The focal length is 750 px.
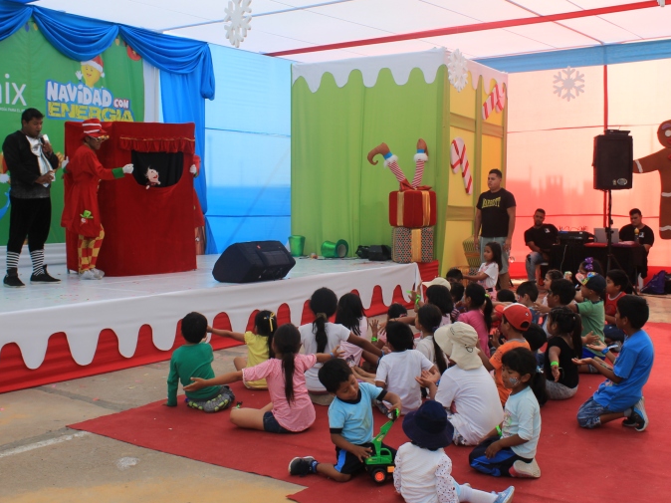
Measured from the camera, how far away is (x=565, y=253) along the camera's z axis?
9112mm

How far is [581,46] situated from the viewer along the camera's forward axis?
10.1 m

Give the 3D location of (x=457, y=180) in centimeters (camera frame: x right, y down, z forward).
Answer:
(144, -84, 877)

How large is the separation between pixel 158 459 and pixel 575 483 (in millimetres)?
1774

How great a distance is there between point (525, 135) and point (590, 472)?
27.3 feet

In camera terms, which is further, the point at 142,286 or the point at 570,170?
the point at 570,170

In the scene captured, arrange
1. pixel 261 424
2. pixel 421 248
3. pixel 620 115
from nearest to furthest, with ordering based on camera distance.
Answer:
pixel 261 424 → pixel 421 248 → pixel 620 115

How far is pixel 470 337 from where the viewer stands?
3361mm

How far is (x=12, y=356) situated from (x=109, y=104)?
423 centimetres

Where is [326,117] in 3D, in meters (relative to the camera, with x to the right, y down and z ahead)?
(-0.12, -1.67, 9.22)

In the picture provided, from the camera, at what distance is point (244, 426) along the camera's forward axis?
147 inches

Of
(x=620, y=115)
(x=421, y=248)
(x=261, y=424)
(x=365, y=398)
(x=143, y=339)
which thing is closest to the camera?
(x=365, y=398)

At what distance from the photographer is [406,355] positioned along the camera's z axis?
367 centimetres

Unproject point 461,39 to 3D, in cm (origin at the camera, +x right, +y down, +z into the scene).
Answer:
(162, -273, 951)

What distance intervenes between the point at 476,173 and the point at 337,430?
6750 millimetres

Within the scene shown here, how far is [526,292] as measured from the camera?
534 centimetres

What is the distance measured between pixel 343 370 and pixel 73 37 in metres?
5.94

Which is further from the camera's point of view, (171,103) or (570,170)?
(570,170)

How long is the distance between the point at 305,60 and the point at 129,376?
6792mm

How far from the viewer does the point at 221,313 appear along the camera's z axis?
19.1 feet

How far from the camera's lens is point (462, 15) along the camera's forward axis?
821 cm

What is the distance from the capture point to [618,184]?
8.55 m
